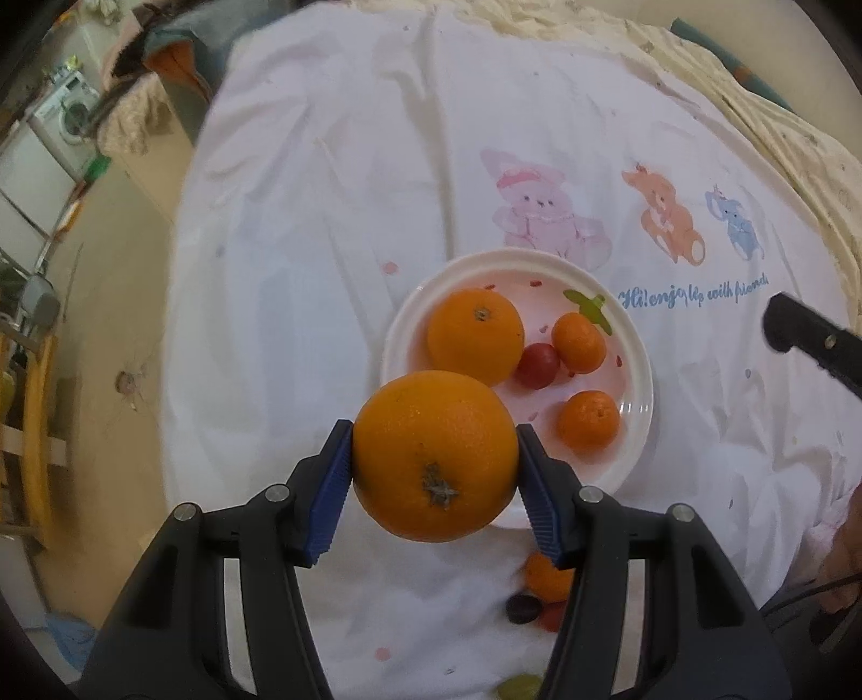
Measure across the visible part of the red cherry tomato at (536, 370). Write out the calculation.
Actual size ≈ 3.4 cm
Endpoints: (529, 389), (548, 344)
Size in the image = √((548 - 529)² + (389 - 344)²) = 49 px
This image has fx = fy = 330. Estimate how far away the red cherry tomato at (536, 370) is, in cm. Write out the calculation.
Distance = focal length × actual size / size in the image = 330 × 3.4 / 49 = 22.9 cm
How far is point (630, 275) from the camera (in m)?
0.259
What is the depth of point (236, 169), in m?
0.251
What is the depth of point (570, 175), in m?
0.297
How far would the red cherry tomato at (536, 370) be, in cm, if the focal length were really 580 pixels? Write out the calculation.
Distance = focal length × actual size / size in the image = 580 × 3.4 / 49 = 40.2 cm
